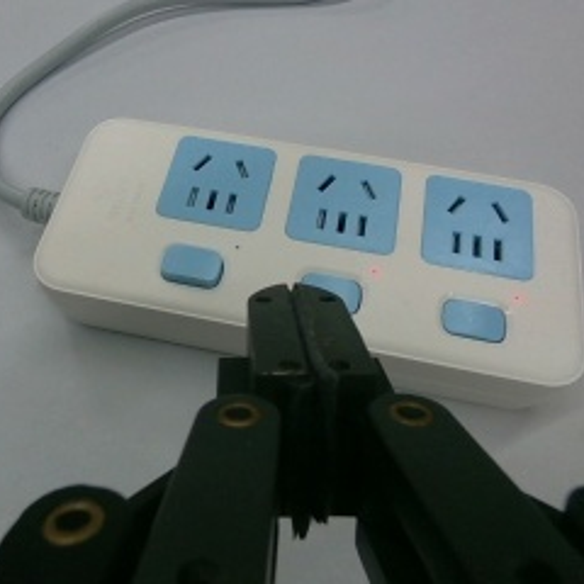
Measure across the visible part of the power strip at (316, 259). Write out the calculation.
True span ≈ 16.4 cm
Edges: (53, 214), (583, 306)
Span in pixels = √((583 - 53)² + (306 - 214)²) = 538 px
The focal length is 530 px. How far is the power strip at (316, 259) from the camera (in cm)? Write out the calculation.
Distance = focal length × true span / span in pixels = 530 × 16.4 / 538 = 16.2 cm
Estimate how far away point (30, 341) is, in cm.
18.0
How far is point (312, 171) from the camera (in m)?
0.174
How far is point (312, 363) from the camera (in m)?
0.086
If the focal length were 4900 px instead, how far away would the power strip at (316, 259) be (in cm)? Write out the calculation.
Distance = focal length × true span / span in pixels = 4900 × 16.4 / 538 = 149.4 cm
